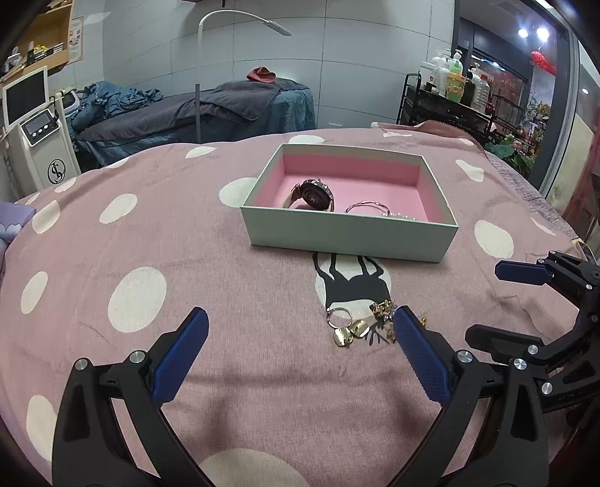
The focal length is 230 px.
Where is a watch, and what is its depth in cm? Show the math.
Position in the image: (317, 195)
Opposite edges: (290, 192), (333, 195)
Apparent size = sqrt((333 - 290)**2 + (195 - 192)**2) = 43 px
Actual size ~ 4.9 cm
Distance from the camera = focal length * actual size / apparent size = 230 * 4.9 / 43 = 26.2 cm
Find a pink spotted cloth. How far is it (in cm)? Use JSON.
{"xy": [272, 405], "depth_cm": 11.8}
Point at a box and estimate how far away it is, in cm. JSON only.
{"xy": [398, 180], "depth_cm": 30.0}
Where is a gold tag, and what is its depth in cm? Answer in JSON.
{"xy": [359, 328], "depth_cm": 16.4}
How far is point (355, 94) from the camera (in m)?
1.14
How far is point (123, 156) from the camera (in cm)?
93.4
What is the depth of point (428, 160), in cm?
35.5
